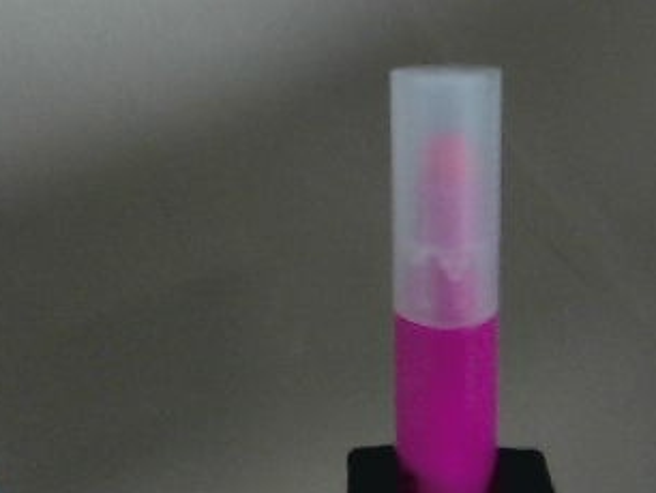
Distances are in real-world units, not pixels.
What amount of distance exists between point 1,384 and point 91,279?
0.042 metres

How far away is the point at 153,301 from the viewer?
0.271 metres

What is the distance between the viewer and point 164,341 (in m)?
0.274

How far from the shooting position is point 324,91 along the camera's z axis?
0.248 m

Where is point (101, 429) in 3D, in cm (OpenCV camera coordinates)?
(-6.2, 5.0, 28.4)

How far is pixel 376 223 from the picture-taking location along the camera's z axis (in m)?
0.255

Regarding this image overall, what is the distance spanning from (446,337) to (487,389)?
0.011 meters

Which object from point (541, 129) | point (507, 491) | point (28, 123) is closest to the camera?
point (507, 491)

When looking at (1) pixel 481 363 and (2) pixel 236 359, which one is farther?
(2) pixel 236 359

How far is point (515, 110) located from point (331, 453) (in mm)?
105

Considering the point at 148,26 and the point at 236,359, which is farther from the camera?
the point at 236,359

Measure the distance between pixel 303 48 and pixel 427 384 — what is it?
0.123 metres

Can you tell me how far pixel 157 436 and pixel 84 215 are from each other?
0.064 m

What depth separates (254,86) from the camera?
0.822ft

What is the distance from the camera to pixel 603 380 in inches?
10.05

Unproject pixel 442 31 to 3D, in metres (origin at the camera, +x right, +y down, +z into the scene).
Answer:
(0.028, -0.053, 0.238)

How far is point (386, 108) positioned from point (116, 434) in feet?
0.391

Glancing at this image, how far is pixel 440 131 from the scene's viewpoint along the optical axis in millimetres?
139

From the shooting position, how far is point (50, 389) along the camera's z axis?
284mm

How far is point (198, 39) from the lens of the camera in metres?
0.250

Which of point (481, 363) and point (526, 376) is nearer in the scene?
point (481, 363)

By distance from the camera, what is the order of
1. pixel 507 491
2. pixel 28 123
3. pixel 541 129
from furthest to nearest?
pixel 28 123 → pixel 541 129 → pixel 507 491

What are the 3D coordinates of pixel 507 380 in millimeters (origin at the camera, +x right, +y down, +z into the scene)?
(46, 35, 260)
